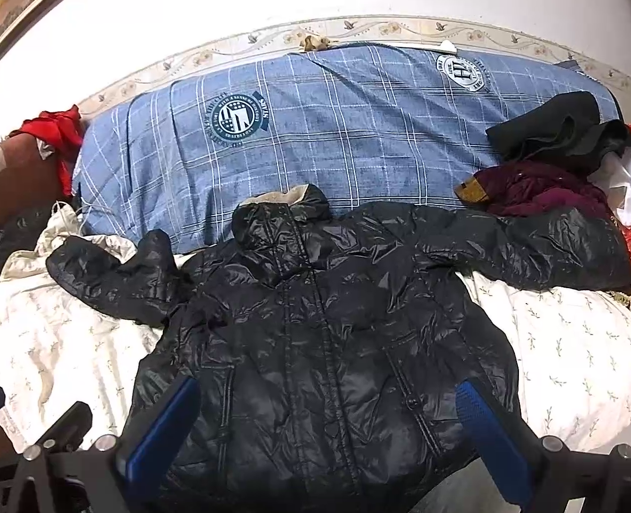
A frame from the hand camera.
(1) Is the point at column 514, row 108 less than 140 centimeters away from where the picture was taken?
Solution: yes
(2) Range to the shiny black puffer jacket at column 320, row 335?
Solution: 36.6 centimeters
(3) Which is closer to the camera if you compare the white floral bedsheet at column 584, row 355 and the big blue plaid pillow at column 345, row 135?
Solution: the white floral bedsheet
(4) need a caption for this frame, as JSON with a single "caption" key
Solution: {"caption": "A puffer jacket spread out on a bed in front of a long plaid cushion, with two gripper jaws in the foreground"}
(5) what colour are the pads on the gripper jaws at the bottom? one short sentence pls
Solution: The gripper pads are blue.
(6) What distance is the point at column 426, row 56 from the camera at?
Solution: 61.0 centimeters
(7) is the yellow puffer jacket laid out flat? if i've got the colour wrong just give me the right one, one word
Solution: Black
